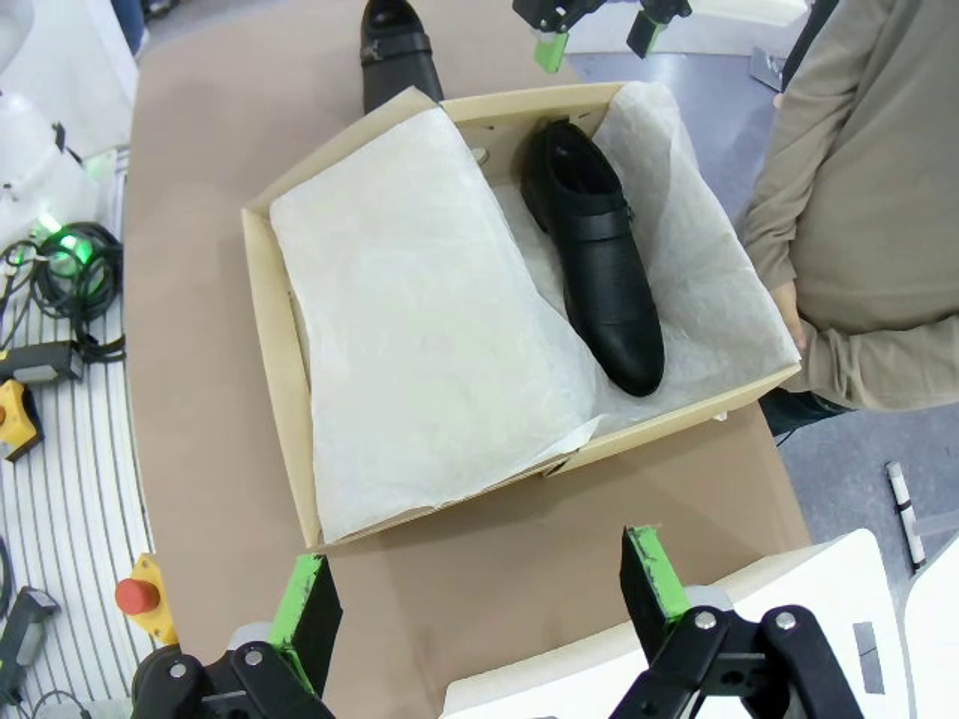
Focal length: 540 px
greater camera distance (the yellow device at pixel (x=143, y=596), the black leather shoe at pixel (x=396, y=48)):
the black leather shoe
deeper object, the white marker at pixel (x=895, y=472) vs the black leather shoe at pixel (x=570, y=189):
the white marker
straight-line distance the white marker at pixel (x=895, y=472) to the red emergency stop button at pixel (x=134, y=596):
189 cm
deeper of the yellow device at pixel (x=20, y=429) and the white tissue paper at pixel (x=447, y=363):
the yellow device
